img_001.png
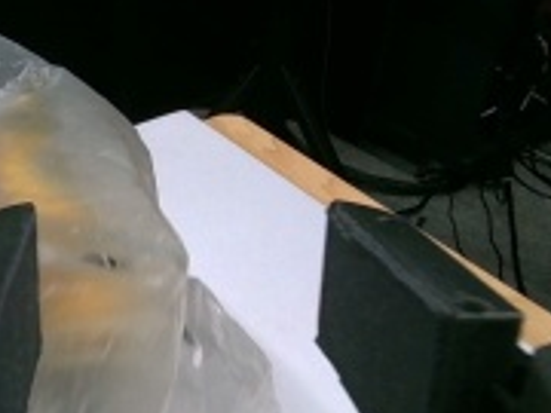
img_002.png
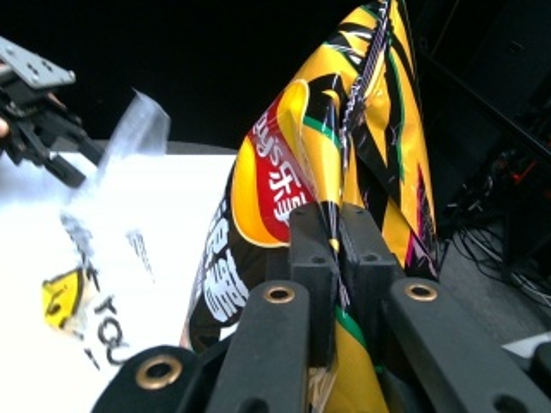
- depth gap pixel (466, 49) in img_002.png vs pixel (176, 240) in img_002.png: 0.77 metres.
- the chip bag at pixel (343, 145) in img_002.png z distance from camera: 0.10 metres.
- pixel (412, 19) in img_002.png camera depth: 1.29 metres.
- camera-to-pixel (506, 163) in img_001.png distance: 1.83 metres.
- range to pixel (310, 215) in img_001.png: 0.54 metres.
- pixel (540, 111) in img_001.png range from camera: 1.96 metres.
